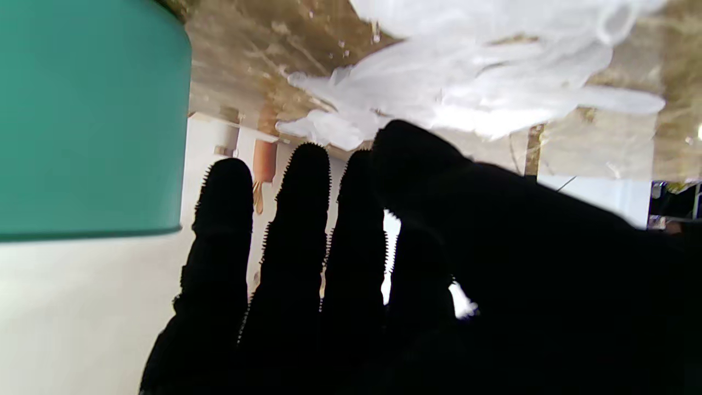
What's the as-the-crow-flies distance from the spot at pixel (392, 46) to the spot at pixel (510, 52)?
1. 8 centimeters
2. 15 centimeters
3. 29 centimeters
-> 1
what is distance between the spot at pixel (142, 130) and the spot at pixel (64, 362)
1. 34 centimeters
2. 49 centimeters
3. 71 centimeters
4. 24 centimeters
-> 2
In this image, is the spot at pixel (64, 362) over 80 centimeters away from the camera?
1. No
2. Yes
-> 1
